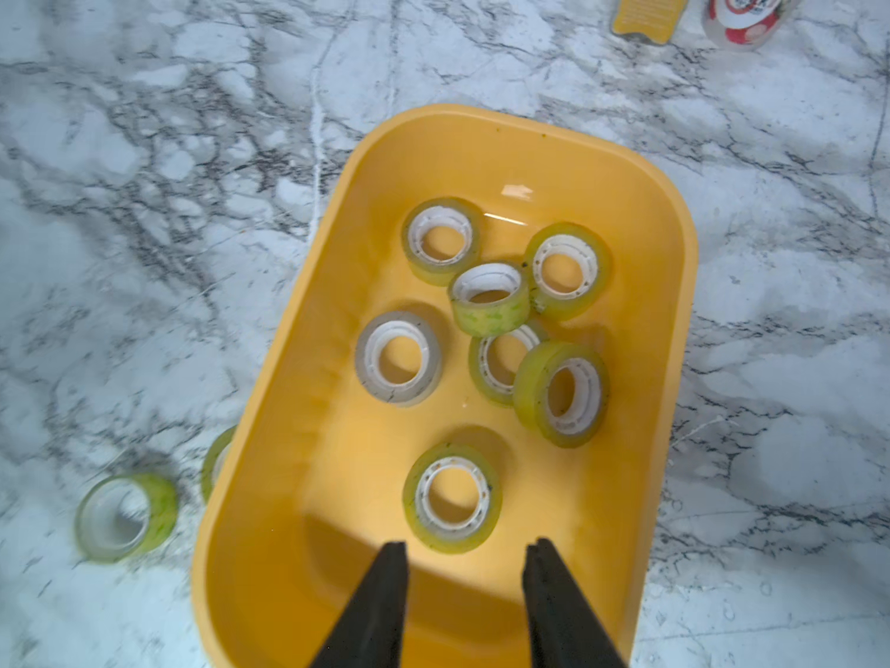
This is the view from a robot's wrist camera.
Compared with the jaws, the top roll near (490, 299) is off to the right.
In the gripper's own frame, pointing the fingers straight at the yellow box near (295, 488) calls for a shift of 9.1 cm to the left and 6.5 cm down.
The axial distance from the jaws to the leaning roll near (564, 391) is 12.3 cm.
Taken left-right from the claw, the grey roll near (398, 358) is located 4.2 cm to the left.
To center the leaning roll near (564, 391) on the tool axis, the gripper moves 5.2 cm to the right and 3.1 cm down.
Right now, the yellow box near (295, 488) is 14.3 cm from the gripper tips.
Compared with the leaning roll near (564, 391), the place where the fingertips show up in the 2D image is lower.
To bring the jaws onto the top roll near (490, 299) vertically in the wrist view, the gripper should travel 1.1 cm up.
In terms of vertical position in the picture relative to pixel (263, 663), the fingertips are further up.
